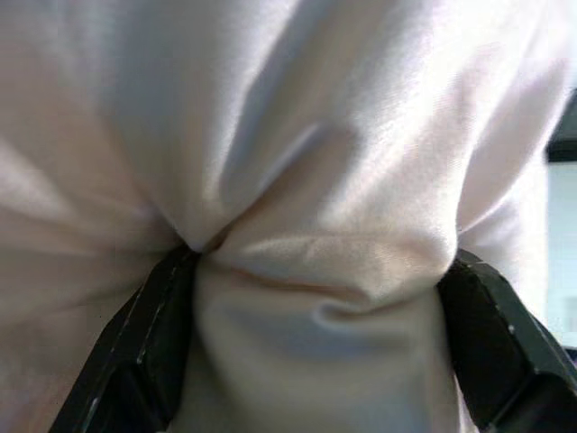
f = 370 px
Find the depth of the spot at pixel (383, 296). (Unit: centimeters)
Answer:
7.6
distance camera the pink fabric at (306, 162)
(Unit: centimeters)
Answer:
6.5
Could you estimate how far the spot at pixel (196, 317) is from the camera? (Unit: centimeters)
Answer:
8.2
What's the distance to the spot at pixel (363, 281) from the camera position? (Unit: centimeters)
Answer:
7.3
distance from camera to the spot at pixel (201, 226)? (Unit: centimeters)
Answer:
7.9
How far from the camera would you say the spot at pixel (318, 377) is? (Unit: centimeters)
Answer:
7.6
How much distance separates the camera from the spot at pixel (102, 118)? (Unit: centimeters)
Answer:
6.6
